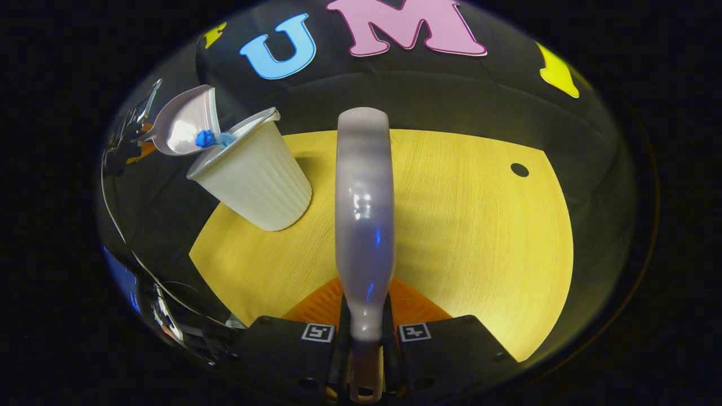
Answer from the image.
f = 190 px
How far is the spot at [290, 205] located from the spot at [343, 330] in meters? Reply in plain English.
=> Straight line: 0.259 metres.
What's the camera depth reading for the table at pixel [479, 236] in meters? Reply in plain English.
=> I'd say 0.218 metres.
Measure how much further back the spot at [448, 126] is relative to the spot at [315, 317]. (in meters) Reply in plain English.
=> Roughly 0.265 metres farther from the camera.
